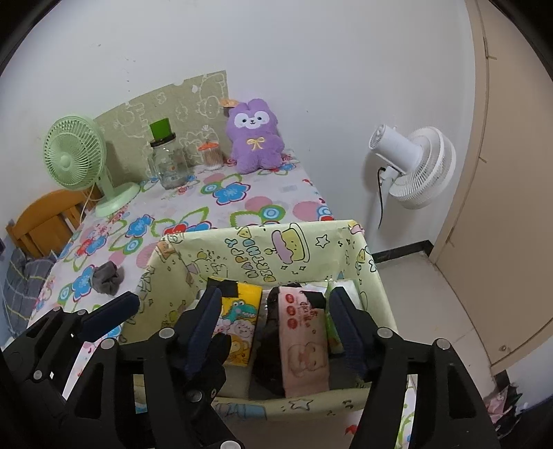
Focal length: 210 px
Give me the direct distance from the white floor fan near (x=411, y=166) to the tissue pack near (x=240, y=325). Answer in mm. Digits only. 634
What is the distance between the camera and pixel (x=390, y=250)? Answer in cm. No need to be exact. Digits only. 109
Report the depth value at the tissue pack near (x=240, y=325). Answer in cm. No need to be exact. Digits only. 16
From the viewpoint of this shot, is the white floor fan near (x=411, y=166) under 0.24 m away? nope
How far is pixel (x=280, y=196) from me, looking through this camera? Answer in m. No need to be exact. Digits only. 0.42
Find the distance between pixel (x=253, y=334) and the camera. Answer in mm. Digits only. 161
